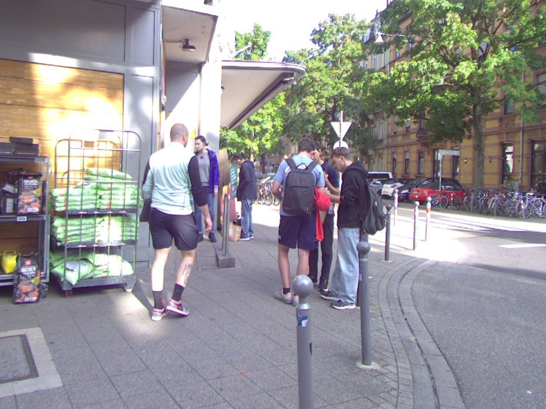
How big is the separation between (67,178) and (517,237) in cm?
1122

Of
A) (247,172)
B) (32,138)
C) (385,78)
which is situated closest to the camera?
(32,138)

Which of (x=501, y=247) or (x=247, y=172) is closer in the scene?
(x=247, y=172)

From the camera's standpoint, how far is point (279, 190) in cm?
513

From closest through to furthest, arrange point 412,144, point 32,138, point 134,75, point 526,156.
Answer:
point 32,138
point 134,75
point 526,156
point 412,144

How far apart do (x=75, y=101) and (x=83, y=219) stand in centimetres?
152

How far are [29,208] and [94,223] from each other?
67 cm

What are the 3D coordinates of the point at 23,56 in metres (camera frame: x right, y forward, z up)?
(-2.82, 4.84, 1.61)

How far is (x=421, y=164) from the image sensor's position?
42.7 m

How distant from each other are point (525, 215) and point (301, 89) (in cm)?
2856

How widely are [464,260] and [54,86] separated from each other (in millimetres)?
7289

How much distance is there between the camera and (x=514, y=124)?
31.2 metres

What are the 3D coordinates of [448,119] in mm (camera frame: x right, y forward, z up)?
(9239, 26414, 4433)

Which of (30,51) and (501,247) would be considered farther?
(501,247)

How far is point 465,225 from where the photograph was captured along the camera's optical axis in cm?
1533

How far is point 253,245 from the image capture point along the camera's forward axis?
847cm

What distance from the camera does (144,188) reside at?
4328mm

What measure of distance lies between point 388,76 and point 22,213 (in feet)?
79.8

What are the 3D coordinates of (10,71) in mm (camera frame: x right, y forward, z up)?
(-2931, 4765, 1435)

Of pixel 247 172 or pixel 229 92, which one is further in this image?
pixel 229 92

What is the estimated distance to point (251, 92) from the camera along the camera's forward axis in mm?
13137

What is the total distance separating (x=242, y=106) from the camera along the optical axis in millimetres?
15958

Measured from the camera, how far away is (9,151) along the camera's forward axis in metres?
4.48
